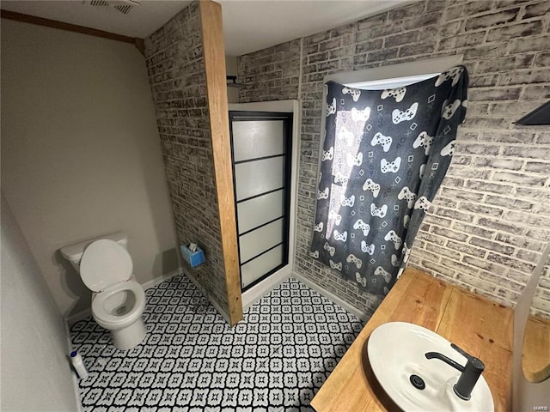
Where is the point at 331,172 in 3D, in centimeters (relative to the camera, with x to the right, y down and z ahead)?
(49, -29, 188)

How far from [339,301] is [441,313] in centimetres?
109

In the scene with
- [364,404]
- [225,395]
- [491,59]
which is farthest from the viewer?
[225,395]

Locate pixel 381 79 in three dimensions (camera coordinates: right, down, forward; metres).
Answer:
(0.73, -0.86, 1.47)

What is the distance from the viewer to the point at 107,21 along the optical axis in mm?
1493

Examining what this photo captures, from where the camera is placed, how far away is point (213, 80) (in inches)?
51.9

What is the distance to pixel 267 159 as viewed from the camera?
2.05 metres

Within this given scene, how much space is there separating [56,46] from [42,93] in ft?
1.15

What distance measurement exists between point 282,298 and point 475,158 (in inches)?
80.2

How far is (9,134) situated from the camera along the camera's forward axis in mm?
1511

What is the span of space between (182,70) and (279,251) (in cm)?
194

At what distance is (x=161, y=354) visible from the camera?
1.81m

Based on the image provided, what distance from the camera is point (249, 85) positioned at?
7.81ft

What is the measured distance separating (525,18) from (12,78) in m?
2.97

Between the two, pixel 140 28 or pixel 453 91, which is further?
pixel 140 28

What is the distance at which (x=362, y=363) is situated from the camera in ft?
3.30

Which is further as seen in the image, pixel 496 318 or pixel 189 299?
pixel 189 299

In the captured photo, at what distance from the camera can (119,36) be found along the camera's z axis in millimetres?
1750

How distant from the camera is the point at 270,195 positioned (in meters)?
2.20

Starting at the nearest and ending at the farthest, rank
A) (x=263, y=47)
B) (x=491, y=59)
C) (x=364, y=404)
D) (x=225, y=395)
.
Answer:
1. (x=364, y=404)
2. (x=491, y=59)
3. (x=225, y=395)
4. (x=263, y=47)

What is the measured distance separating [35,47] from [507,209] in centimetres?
315

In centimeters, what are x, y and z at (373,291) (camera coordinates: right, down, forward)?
(84, 73, 184)

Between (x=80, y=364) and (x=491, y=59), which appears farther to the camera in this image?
(x=80, y=364)
